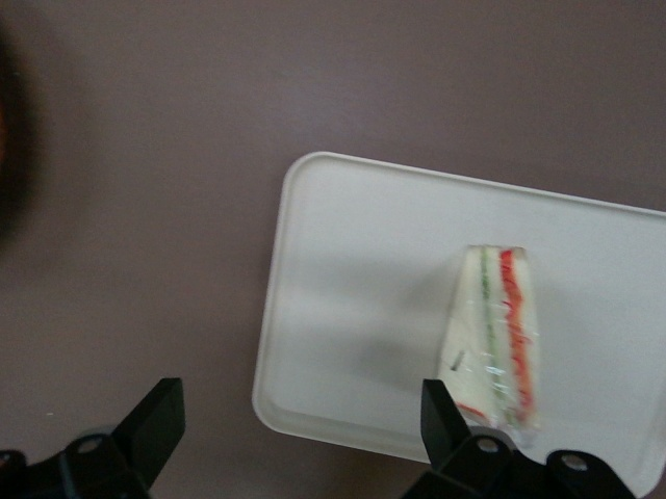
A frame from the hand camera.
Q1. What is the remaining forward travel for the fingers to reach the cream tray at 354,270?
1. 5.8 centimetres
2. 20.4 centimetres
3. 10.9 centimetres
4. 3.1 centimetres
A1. 2. 20.4 centimetres

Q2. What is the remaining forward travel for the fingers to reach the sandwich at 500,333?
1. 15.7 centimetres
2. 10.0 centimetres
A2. 1. 15.7 centimetres

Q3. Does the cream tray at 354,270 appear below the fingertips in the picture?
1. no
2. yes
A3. 1. no

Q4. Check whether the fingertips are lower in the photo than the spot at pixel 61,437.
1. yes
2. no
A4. 2. no

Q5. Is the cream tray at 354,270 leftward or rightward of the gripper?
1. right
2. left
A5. 1. right

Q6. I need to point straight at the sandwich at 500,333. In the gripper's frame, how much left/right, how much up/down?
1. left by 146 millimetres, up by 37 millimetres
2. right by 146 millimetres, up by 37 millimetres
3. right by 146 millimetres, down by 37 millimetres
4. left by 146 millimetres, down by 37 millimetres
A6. 3. right by 146 millimetres, down by 37 millimetres

